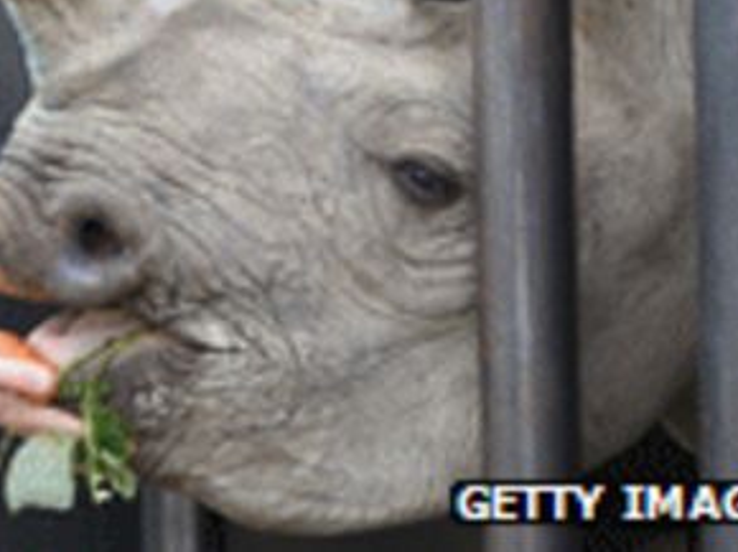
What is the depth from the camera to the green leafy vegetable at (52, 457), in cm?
245.3
